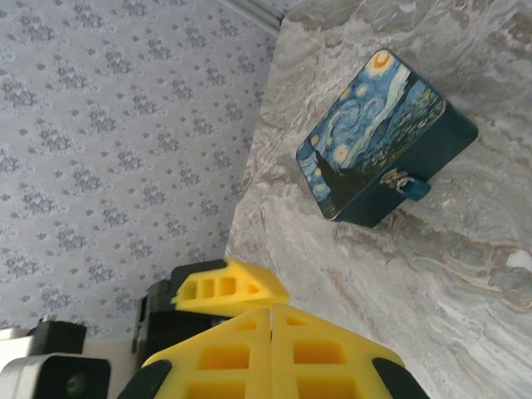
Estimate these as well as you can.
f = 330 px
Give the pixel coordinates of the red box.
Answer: Not in frame
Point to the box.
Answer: (378, 125)
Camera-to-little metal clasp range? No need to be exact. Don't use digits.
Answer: Thirty-four centimetres
